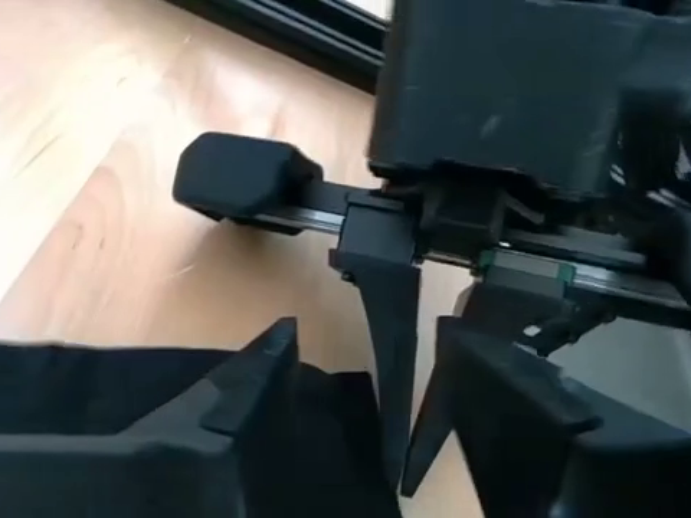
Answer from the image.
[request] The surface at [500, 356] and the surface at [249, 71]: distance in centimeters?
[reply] Estimated: 26.1 cm.
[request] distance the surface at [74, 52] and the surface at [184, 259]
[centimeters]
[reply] That's roughly 14.1 cm.
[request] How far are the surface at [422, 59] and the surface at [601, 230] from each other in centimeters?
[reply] Estimated: 9.7 cm.
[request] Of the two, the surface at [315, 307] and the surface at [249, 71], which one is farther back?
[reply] My answer is the surface at [249, 71].
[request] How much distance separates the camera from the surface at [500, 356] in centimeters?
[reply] Approximately 8.3 cm.
